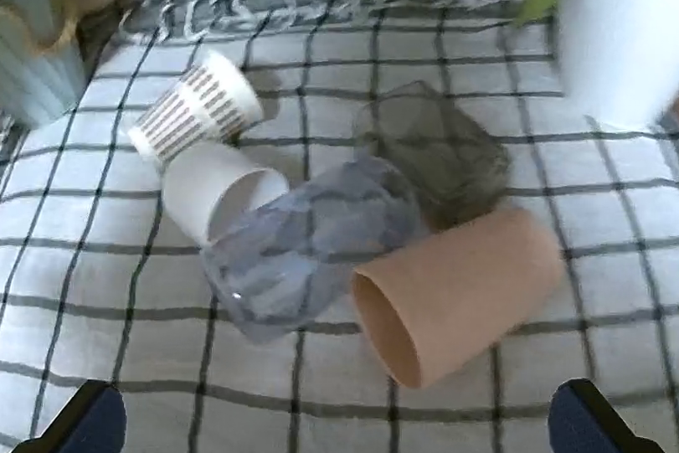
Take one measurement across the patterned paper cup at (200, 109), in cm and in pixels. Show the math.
True span ≈ 9.8 cm
Edges: (138, 152), (246, 79)
Span in the image = sqrt((246 - 138)^2 + (152 - 79)^2) = 130 px
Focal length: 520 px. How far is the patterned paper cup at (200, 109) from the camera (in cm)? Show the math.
Distance = focal length * true span / span in the image = 520 * 9.8 / 130 = 39.2 cm
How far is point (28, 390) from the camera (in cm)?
30.7
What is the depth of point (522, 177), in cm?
36.7
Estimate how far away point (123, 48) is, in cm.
52.7
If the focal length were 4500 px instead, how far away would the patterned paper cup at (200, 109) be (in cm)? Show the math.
Distance = focal length * true span / span in the image = 4500 * 9.8 / 130 = 339.2 cm
